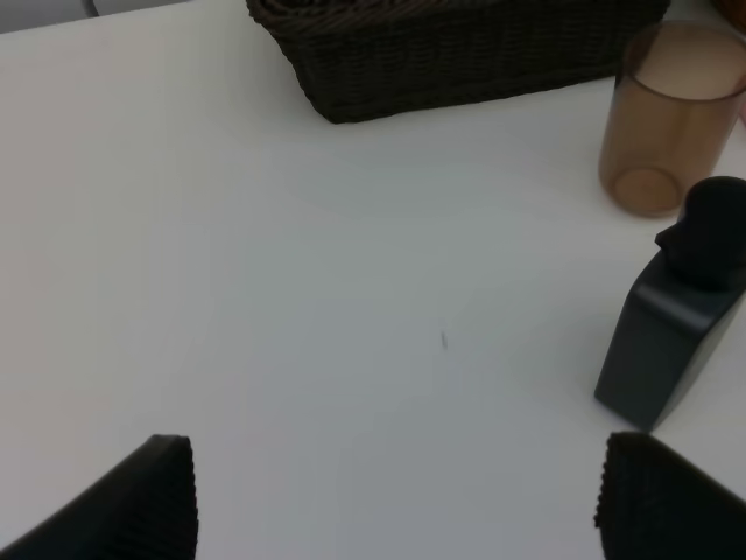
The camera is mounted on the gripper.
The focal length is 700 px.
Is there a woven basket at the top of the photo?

Yes, there is.

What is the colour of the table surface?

The table surface is white.

How far would my fingertips travel in a straight line to get to the spot at pixel (675, 331)?

195 mm

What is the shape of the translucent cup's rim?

Round

